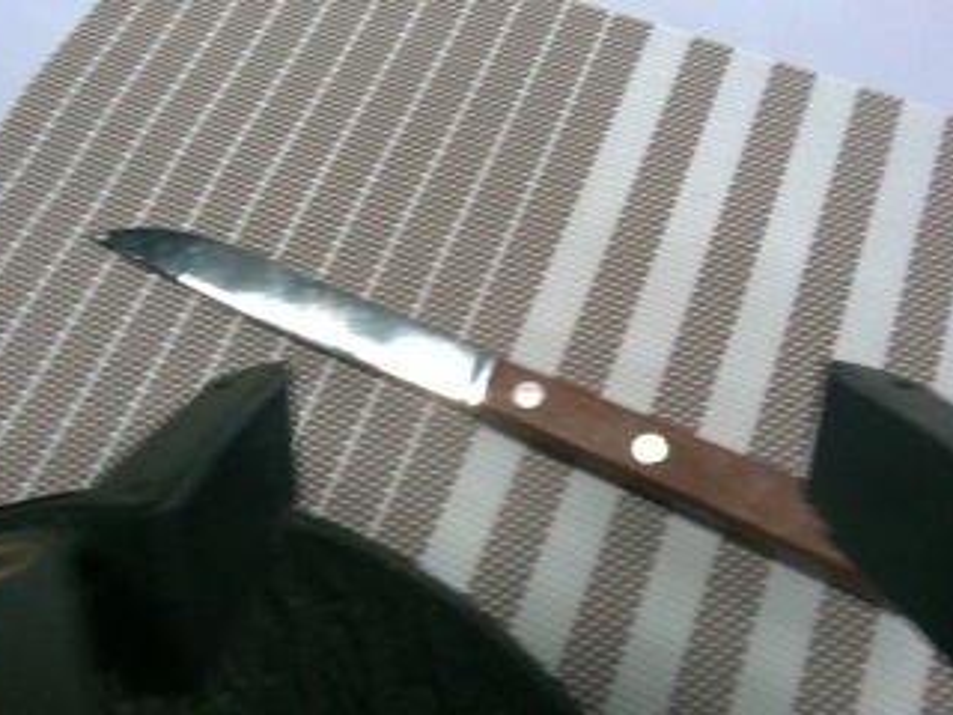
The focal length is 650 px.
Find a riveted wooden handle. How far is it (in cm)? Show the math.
Location: (707, 484)
Opposite edges: (675, 508), (706, 443)
Size in pixels = sqrt((706 - 675)**2 + (508 - 443)**2) = 72 px
True size ~ 1.5 cm
Depth = focal length * true size / size in pixels = 650 * 1.5 / 72 = 13.5 cm
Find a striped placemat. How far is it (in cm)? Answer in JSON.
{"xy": [686, 218], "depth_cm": 15.9}
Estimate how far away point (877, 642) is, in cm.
12.9
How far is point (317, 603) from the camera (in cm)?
11.6
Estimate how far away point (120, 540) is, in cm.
6.1
